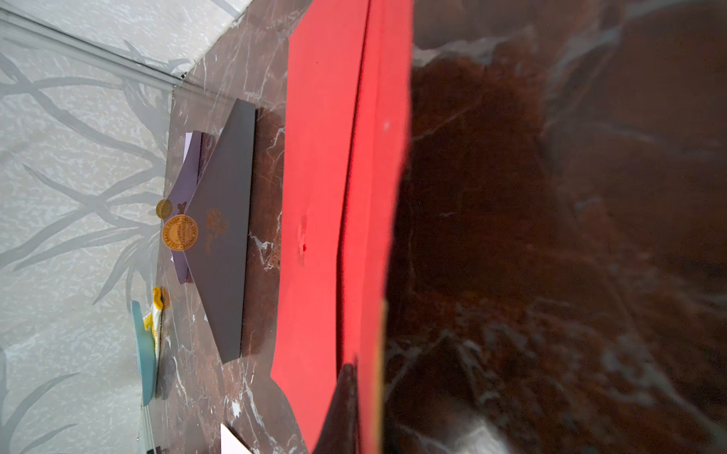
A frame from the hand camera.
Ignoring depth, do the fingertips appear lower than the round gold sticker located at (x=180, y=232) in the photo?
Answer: Yes.
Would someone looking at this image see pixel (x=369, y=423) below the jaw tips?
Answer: Yes.
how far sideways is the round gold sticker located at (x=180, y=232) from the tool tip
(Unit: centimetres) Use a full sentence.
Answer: The lateral move that lines the hand up with the round gold sticker located at (x=180, y=232) is 13.0 centimetres to the left.
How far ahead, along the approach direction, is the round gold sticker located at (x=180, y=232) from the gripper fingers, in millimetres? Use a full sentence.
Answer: To be level with the round gold sticker located at (x=180, y=232), the gripper must still advance 103 millimetres.
